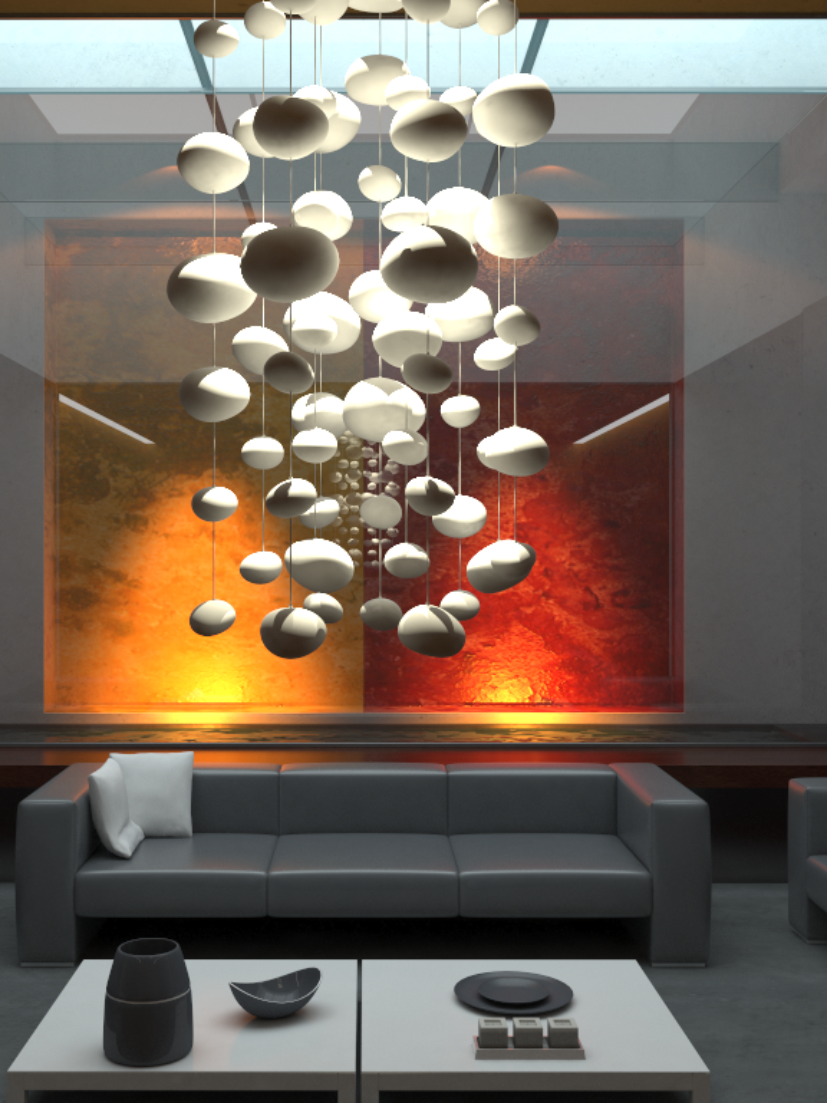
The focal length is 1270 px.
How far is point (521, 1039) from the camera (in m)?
3.743
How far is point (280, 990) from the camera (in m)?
4.032
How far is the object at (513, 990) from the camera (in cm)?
424.1
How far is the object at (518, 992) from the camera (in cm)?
424.1
